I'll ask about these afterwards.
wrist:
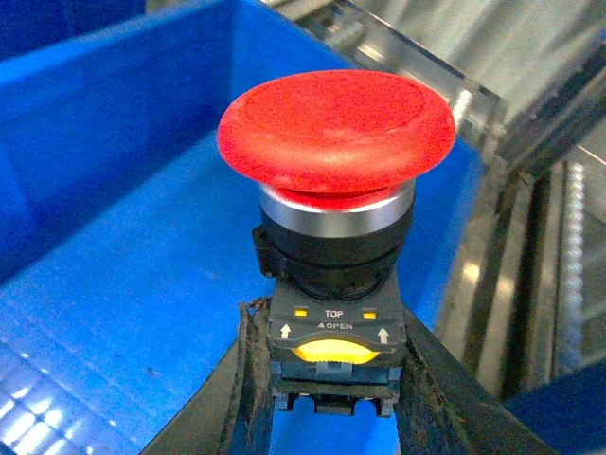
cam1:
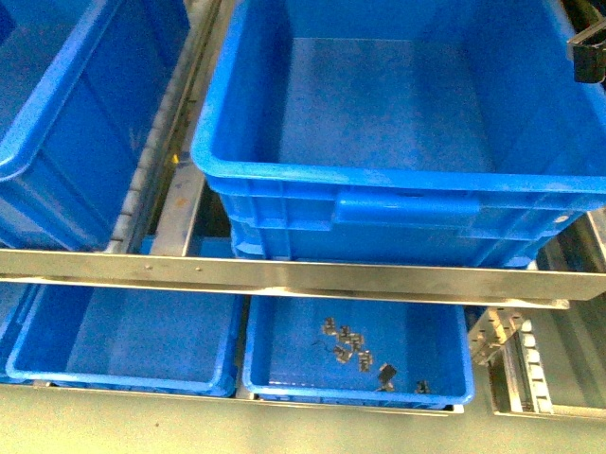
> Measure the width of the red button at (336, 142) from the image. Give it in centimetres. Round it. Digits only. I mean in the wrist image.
4
